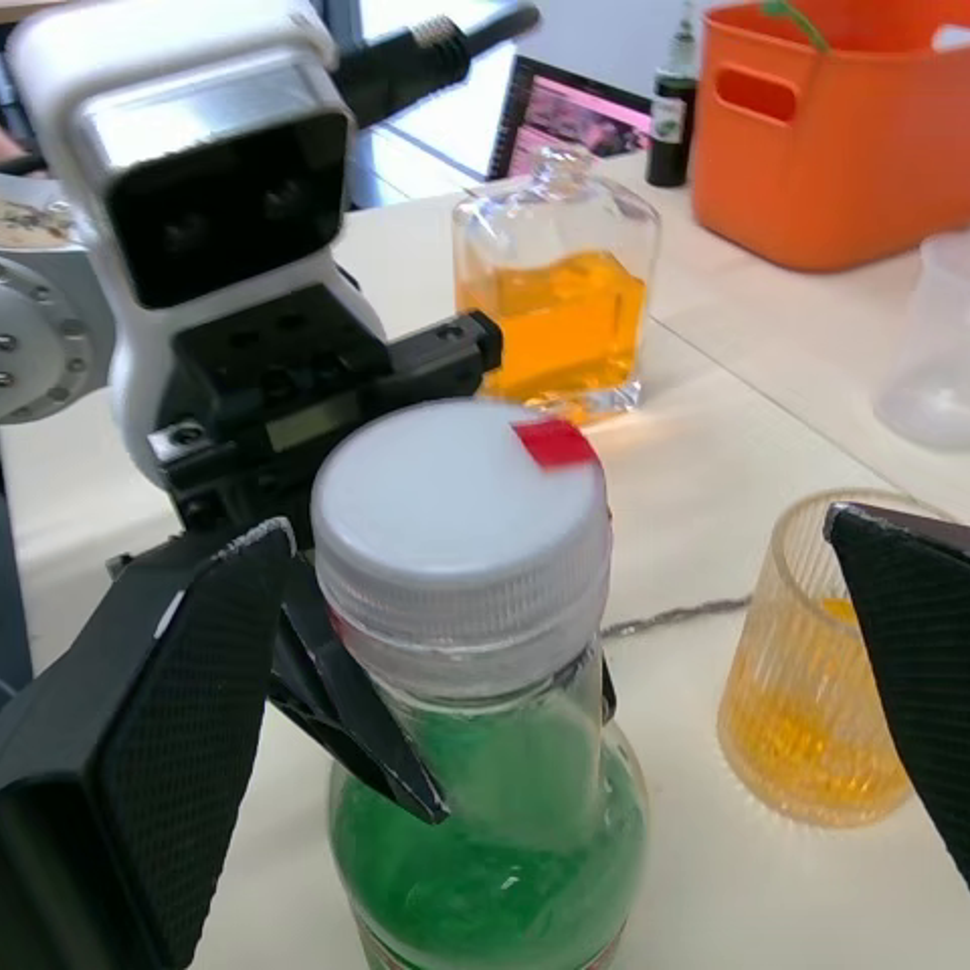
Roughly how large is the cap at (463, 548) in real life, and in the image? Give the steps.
Real size ~ 3.3 cm
Edge pixels: (315, 560), (609, 538)
Size in pixels = sqrt((609 - 315)**2 + (560 - 538)**2) = 295 px
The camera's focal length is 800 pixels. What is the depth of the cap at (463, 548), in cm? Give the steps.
Distance = focal length * real size / size in pixels = 800 * 3.3 / 295 = 8.9 cm
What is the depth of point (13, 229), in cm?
20.5
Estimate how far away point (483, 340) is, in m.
0.169
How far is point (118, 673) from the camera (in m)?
0.063
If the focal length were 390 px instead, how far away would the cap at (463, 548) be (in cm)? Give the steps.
Distance = focal length * real size / size in pixels = 390 * 3.3 / 295 = 4.4 cm
